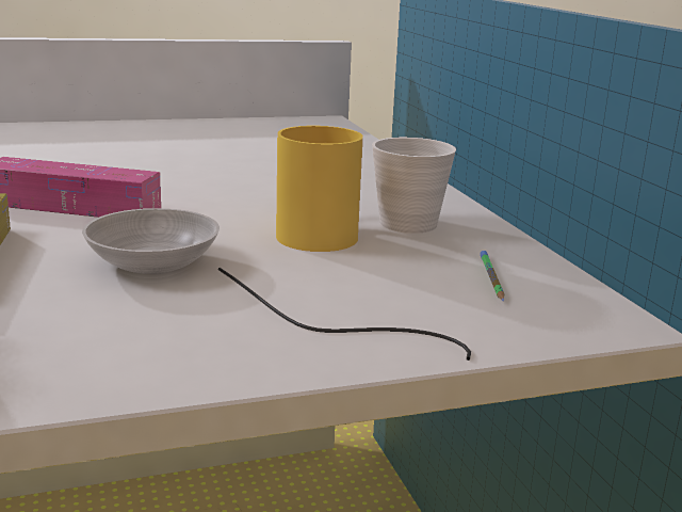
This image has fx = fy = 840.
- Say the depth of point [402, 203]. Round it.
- 34 inches.
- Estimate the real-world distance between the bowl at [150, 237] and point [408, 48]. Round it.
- 29 inches.
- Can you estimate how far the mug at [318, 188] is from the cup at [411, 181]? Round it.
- 4 inches.
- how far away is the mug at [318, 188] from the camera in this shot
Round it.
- 31 inches.
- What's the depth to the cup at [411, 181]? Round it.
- 33 inches.
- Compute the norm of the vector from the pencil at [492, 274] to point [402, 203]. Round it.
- 6 inches.
